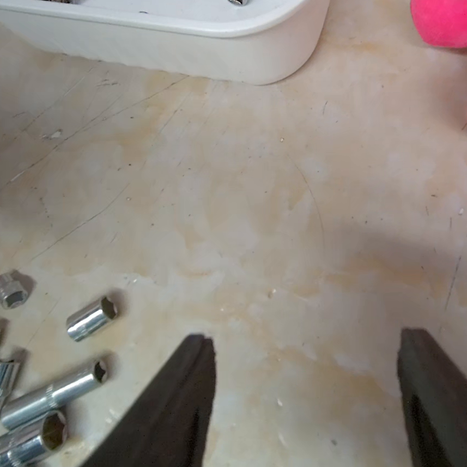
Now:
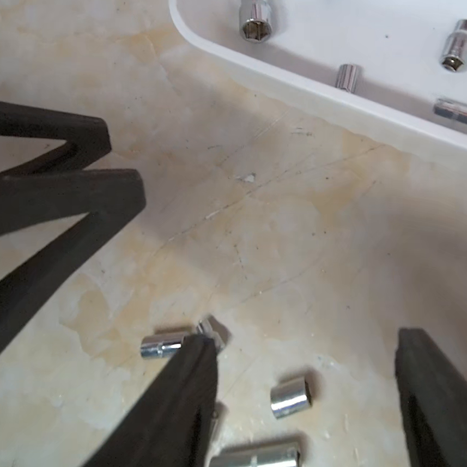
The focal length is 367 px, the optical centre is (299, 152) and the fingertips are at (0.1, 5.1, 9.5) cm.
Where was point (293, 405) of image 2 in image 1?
[90, 322]
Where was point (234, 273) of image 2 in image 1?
[39, 224]
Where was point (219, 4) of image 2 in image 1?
out of view
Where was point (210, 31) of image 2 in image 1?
out of view
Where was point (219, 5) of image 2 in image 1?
out of view
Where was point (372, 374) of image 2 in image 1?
[175, 277]
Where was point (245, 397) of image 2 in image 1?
[50, 337]
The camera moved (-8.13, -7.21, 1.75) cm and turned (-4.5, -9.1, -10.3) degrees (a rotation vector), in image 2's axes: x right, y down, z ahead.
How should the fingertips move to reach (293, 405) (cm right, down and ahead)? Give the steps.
Match in image 1: (90, 322)
Lens distortion: small
Corrected for the turn = (90, 322) rotated by (4.5, 9.1, 10.3) degrees = (144, 246)
Shift in y = 246 - 405 = -159 px
Pixels from centre = 246 - 152 = 94 px
Depth = (focal length * move down - pixels from centre * move ahead) / shift = (367 * (-7.21) - 94 * 1.75) / (-159) = (-2646.07 - 164.5) / (-159) = -2810.57 / (-159) = 17.7 cm
Right of the camera ≈ -0.3 cm
Down from the camera ≈ 11.4 cm
From the fingertips = (right, down, depth) - fingertips = (-0.3, 11.4, 17.7) - (0.1, 5.1, 9.5) = (-0.4, 6.3, 8.2) cm
Between the fingers? no
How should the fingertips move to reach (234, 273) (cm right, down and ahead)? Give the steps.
Match in image 1: (39, 224)
Lens distortion: small
Corrected for the turn = (39, 224) rotated by (4.5, 9.1, 10.3) degrees = (114, 152)
Shift in y = 152 - 273 = -121 px
Pixels from centre = 152 - 152 = 0 px
Depth = (focal length * move down - pixels from centre * move ahead) / shift = (367 * (-7.21) - 0 * 1.75) / (-121) = (-2646.07 - 0) / (-121) = -2646.07 / (-121) = 21.9 cm
Right of the camera ≈ -3.9 cm
Down from the camera ≈ 6.7 cm
From the fingertips = (right, down, depth) - fingertips = (-3.9, 6.7, 21.9) - (0.1, 5.1, 9.5) = (-4.0, 1.6, 12.4) cm
Between the fingers? no
